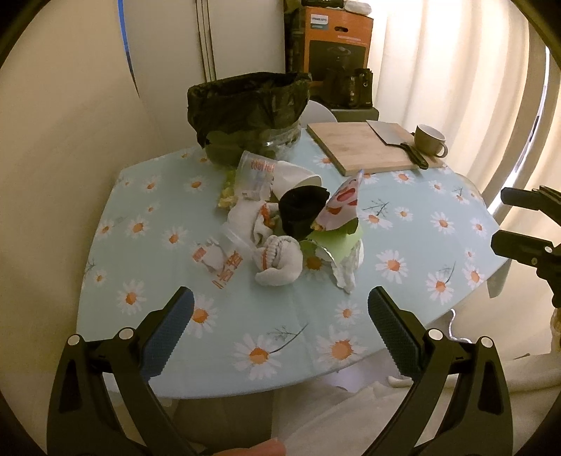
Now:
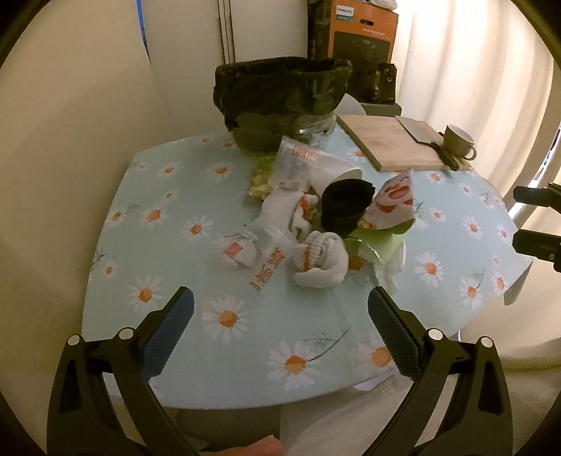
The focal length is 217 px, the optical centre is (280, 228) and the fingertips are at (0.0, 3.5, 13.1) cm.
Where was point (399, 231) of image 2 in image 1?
[351, 231]
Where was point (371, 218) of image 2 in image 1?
[321, 220]
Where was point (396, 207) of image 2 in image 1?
[342, 209]
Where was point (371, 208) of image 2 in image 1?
[323, 211]
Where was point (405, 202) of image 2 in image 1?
[349, 204]
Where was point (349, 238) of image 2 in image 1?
[305, 240]
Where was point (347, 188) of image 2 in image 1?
[304, 194]
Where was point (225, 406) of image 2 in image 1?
[198, 394]
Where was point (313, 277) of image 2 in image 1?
[270, 276]
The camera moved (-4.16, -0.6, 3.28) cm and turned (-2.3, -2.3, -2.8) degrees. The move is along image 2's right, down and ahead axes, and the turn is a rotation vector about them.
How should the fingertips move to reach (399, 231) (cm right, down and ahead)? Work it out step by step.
In image 1: (351, 231)
Lens distortion: too large to triangulate
Depth by eye ≈ 22.3 cm
Right of the camera ≈ 13.9 cm
Down from the camera ≈ 0.3 cm
Offset = (right, down, depth) - fingertips = (13.9, 0.3, 22.3) - (0.0, 3.5, 13.1) = (13.9, -3.2, 9.2) cm
Between the fingers? no
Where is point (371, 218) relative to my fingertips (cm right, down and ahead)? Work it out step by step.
In image 1: (321, 220)
Lens distortion: too large to triangulate
Depth by eye ≈ 23.7 cm
Right of the camera ≈ 10.7 cm
Down from the camera ≈ -1.2 cm
Offset = (right, down, depth) - fingertips = (10.7, -1.2, 23.7) - (0.0, 3.5, 13.1) = (10.7, -4.7, 10.6) cm
Between the fingers? no
